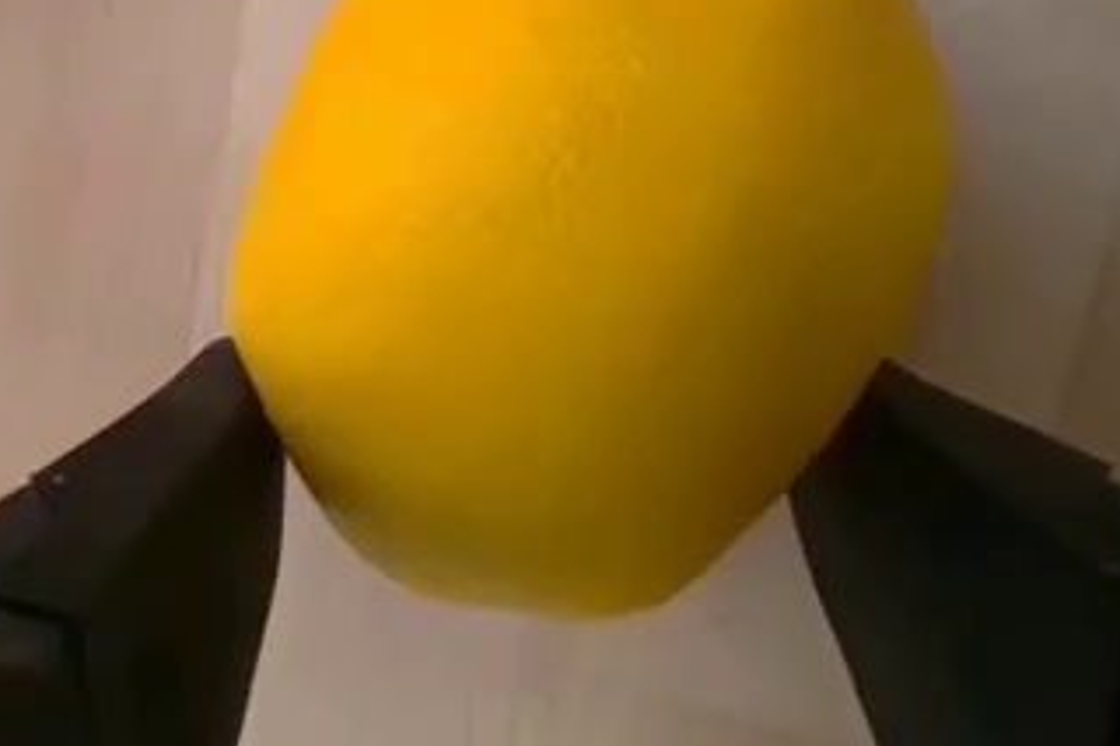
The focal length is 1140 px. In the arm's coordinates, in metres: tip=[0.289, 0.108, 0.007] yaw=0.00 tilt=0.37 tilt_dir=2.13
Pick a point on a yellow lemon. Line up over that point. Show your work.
Yellow lemon: pixel (603, 197)
Going straight down, the gripper lands at: (540, 408)
Offset right in the image ≈ 0.008 m
Offset up in the image ≈ 0.021 m
Image right, in the arm's axes = (cos(yaw), sin(yaw)) = (cos(0.00), sin(0.00)) = (1.000, 0.000)
Image up, in the arm's axes = (-sin(yaw), cos(yaw)) = (0.000, 1.000)
Move = offset right · image right + offset up · image up = 0.008 · (1.000, 0.000) + 0.021 · (0.000, 1.000) = (0.008, 0.021) m
New position = tip + move = (0.289, 0.108) + (0.008, 0.021) = (0.297, 0.129) m
Length of the move = √(0.008² + 0.021²) = 0.022 m
Already lined up (within 0.02 m)? 0.022 ≥ 0.02, so no
